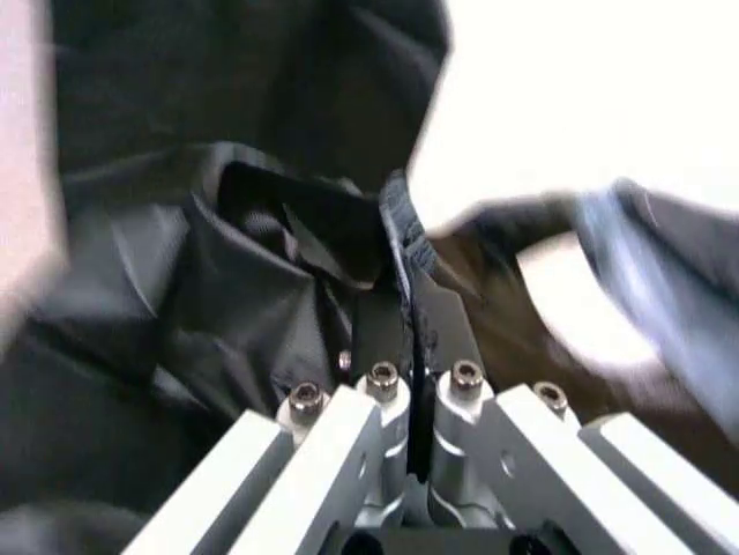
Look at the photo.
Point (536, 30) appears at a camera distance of 415 millimetres.
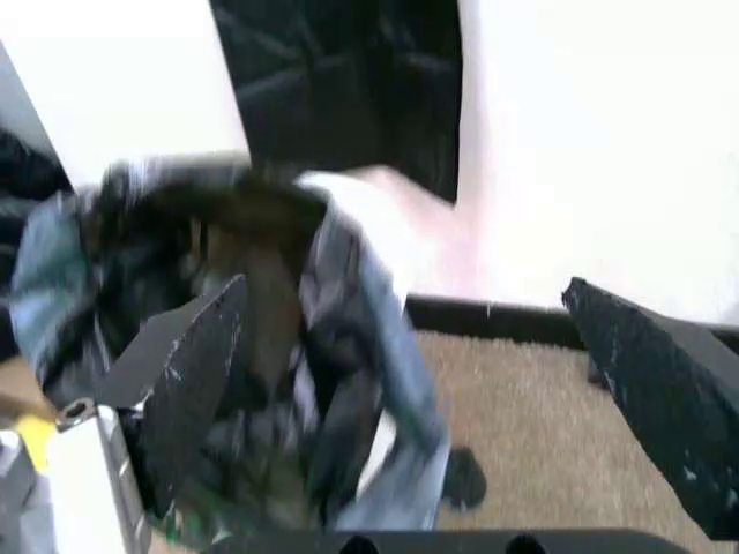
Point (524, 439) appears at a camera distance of 480 millimetres.
